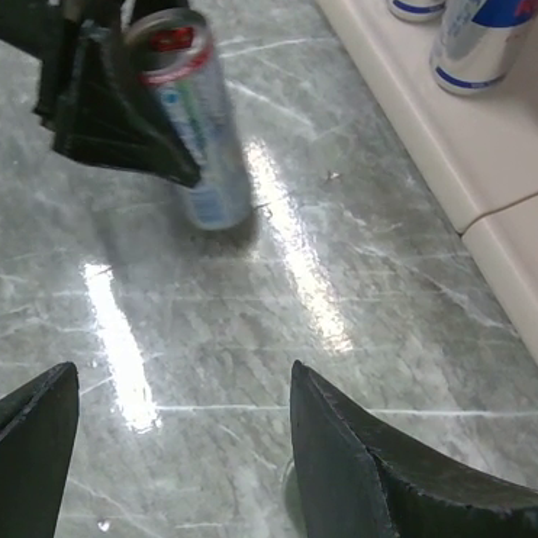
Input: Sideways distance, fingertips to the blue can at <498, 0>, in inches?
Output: Close to 6.5 inches right.
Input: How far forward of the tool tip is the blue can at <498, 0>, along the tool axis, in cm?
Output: 24.5 centimeters or so.
